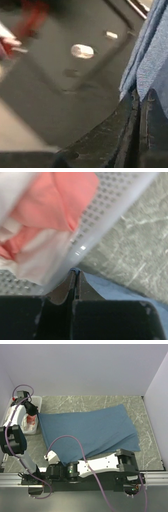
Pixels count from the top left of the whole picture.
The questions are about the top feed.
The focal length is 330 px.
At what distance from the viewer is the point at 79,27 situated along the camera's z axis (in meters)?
0.236

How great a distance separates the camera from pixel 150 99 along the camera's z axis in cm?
12.4

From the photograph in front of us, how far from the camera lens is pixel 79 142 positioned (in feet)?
0.291

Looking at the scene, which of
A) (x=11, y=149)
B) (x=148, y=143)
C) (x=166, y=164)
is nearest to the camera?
(x=166, y=164)

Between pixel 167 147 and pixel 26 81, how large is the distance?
0.191m

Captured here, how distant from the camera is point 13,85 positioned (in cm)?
26.4

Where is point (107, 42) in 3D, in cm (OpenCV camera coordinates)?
(1.7, -3.0, 23.2)

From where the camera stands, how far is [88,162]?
71 mm

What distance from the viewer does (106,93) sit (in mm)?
244

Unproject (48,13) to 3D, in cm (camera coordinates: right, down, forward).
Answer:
(-2.5, -5.1, 24.1)

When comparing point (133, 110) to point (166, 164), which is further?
point (133, 110)

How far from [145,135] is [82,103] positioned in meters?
0.162

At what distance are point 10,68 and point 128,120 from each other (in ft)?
0.573

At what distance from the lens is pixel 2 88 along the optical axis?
268 millimetres

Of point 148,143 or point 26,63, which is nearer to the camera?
point 148,143

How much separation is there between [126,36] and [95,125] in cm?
7.1

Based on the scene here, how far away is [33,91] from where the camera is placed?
10.23 inches
